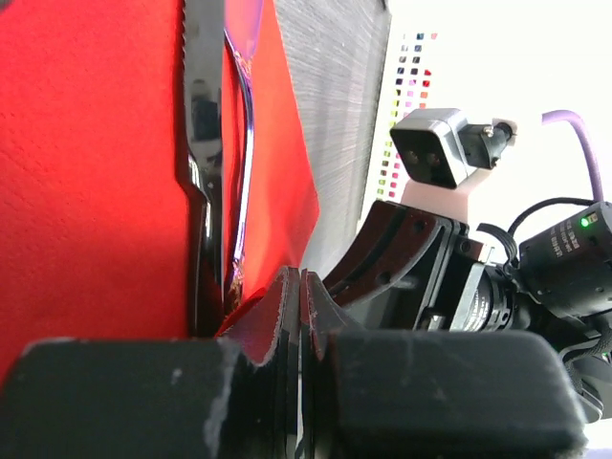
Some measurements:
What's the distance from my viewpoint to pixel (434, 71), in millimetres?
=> Around 362 millimetres.
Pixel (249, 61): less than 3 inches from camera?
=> no
